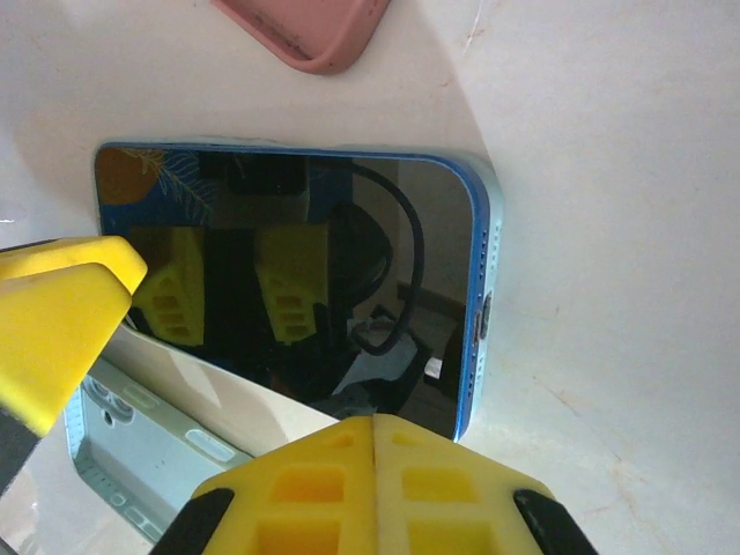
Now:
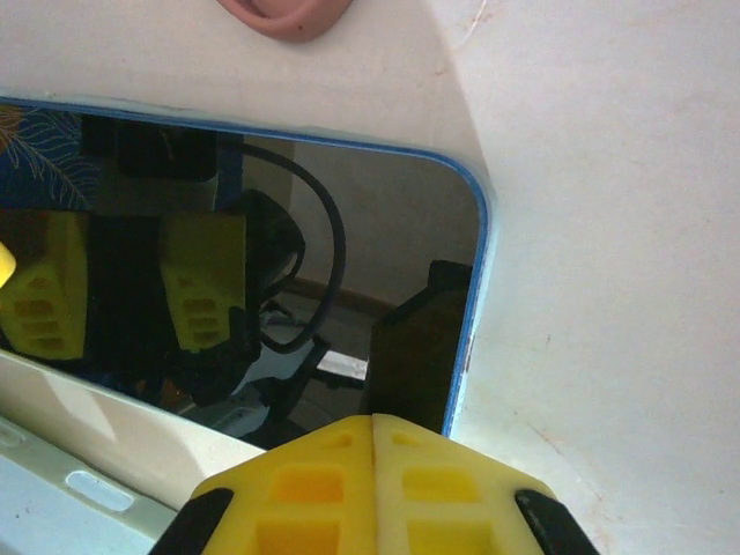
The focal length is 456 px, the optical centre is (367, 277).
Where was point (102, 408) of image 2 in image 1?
[211, 381]
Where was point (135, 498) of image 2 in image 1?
[235, 453]
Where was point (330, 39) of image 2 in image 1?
[357, 69]
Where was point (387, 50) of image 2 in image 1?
[402, 71]
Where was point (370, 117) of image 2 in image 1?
[393, 127]
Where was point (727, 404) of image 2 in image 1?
[737, 365]
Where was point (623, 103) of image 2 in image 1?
[604, 90]
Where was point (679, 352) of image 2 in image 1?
[682, 315]
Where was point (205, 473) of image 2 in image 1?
[287, 434]
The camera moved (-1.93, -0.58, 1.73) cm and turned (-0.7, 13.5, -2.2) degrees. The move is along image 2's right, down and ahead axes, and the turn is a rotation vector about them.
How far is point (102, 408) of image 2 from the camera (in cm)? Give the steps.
In image 1: (211, 381)
Lens distortion: small
Without the rotation = (211, 381) rotated by (0.7, -13.5, 2.2) degrees = (74, 378)
Parallax in y = 378 − 408 = -30 px
Pixels from centre = 378 − 277 = 101 px
Depth = (focal length × move down − pixels from centre × move ahead) / parallax = (456 × (-0.58) − 101 × 1.73) / (-30) = (-264.48 − 174.73) / (-30) = -439.21 / (-30) = 14.6 cm
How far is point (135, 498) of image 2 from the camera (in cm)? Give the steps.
In image 1: (235, 453)
Lens distortion: small
Without the rotation = (235, 453) rotated by (0.7, -13.5, 2.2) degrees = (101, 457)
Parallax in y = 457 − 498 = -41 px
Pixels from centre = 457 − 277 = 180 px
Depth = (focal length × move down − pixels from centre × move ahead) / parallax = (456 × (-0.58) − 180 × 1.73) / (-41) = (-264.48 − 311.4) / (-41) = -575.88 / (-41) = 14.0 cm
